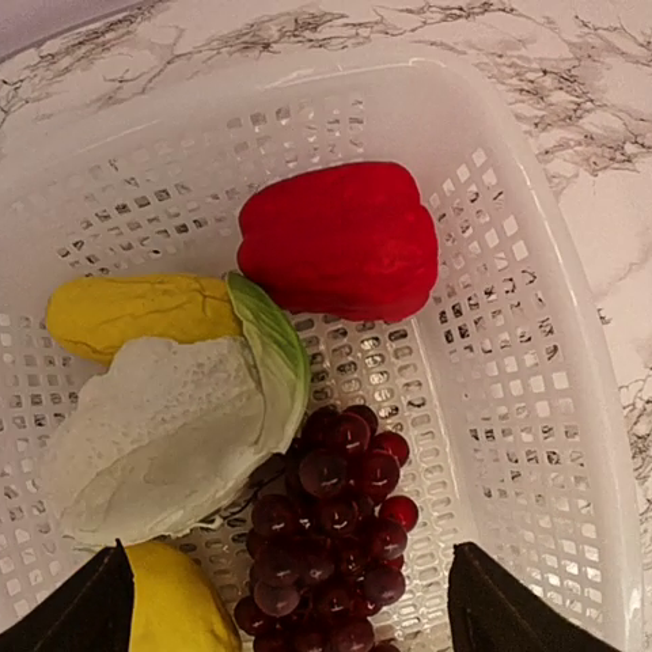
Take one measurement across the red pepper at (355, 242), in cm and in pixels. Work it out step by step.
Physical size ≈ 8.7 cm
Edges: (241, 242), (438, 242)
Size in the image = 438 - 241 = 197 px
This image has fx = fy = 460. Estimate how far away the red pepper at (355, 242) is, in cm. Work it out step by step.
Distance = focal length · physical size / size in the image = 460 · 8.7 / 197 = 20.3 cm
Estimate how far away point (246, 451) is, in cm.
16.6
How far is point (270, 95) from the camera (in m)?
0.16
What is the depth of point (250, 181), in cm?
20.4
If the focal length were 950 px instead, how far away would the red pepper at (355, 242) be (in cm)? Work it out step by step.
Distance = focal length · physical size / size in the image = 950 · 8.7 / 197 = 42.0 cm
